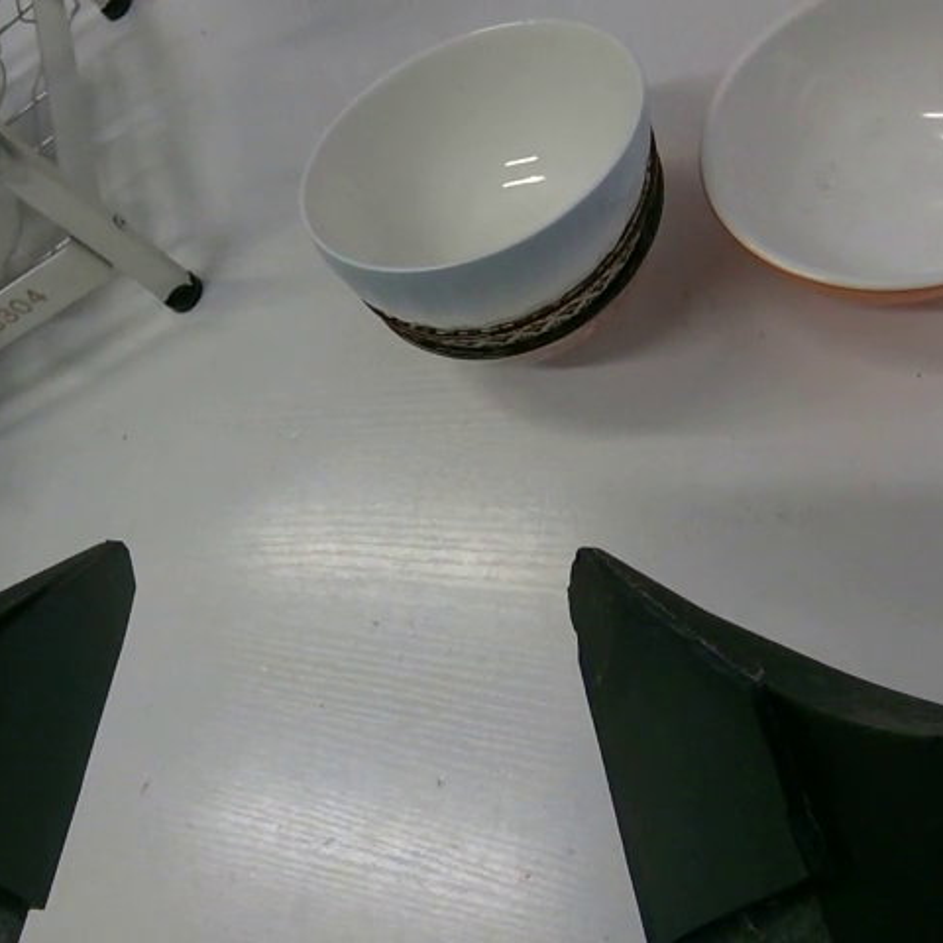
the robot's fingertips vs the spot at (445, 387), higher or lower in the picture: lower
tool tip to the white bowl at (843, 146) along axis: 20.0 cm
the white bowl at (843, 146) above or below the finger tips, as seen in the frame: above
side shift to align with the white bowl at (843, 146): 18.3 cm right
